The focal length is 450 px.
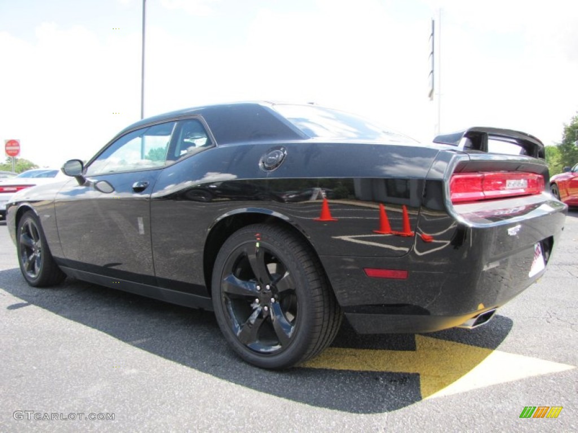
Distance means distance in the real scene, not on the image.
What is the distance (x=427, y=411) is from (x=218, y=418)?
88cm

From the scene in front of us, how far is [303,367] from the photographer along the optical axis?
7.79 feet

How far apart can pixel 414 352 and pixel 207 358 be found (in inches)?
45.7

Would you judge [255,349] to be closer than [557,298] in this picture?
Yes

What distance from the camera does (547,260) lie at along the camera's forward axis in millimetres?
2631

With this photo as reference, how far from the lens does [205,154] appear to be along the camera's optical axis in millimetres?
2619

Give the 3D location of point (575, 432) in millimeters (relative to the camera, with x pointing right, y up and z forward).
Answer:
(1092, -825, 1733)

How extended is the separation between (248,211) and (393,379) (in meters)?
1.10

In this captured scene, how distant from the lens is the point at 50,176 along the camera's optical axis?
11.5 meters

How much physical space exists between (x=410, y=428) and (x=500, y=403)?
0.46m

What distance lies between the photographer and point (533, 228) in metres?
2.23

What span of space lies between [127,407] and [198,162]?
1.33 meters

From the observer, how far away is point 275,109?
8.43ft

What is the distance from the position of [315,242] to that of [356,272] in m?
0.23

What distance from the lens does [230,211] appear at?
2.38 m

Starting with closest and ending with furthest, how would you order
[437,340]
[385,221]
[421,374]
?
[385,221], [421,374], [437,340]

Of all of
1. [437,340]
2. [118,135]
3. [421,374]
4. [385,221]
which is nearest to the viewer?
[385,221]

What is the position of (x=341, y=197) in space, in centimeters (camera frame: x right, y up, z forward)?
(23, 9, 201)

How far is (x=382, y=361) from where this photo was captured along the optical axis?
8.02 ft

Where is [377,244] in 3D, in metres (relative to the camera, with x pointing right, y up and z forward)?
(0.38, -0.12, 1.93)

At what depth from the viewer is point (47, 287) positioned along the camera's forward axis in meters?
4.19

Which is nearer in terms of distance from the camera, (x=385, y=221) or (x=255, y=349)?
(x=385, y=221)

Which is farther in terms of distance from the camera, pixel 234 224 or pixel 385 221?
pixel 234 224
